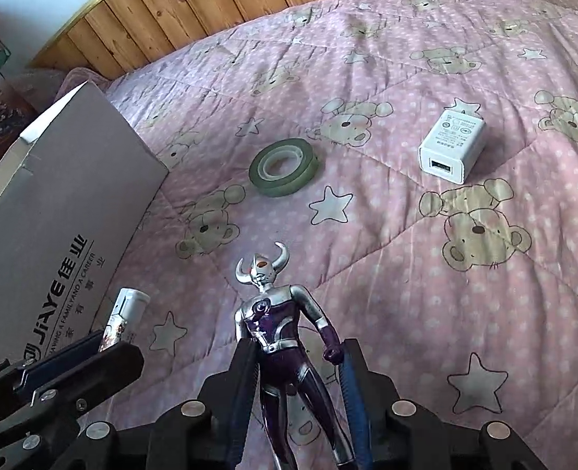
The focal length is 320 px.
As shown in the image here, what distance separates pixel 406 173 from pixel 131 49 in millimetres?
716

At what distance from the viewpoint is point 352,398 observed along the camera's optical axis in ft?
0.281

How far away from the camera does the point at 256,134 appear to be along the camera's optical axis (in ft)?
0.859

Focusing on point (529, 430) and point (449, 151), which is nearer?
point (529, 430)

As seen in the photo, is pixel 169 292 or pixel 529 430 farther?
pixel 169 292

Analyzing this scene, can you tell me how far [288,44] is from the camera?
1.179 feet

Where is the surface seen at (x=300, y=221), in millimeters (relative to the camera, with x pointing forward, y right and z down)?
(193, 7, -8)

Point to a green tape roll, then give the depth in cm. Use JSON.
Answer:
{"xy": [281, 168], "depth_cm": 22.2}

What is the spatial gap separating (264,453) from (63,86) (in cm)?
92.3

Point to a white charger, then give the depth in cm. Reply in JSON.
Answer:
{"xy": [451, 145], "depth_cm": 16.1}

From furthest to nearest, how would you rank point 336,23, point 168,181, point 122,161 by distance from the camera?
point 336,23 > point 168,181 > point 122,161

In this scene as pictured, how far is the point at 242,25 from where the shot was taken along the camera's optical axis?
48.1cm

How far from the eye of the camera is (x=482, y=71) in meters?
0.213

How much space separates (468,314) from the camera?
5.01 inches

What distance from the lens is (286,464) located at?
99 mm

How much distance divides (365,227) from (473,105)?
0.439 ft

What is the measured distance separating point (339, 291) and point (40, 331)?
208mm

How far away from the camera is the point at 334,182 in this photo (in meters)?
0.199

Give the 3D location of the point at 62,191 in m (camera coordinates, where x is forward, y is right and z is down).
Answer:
(0.188, -0.163, -0.035)
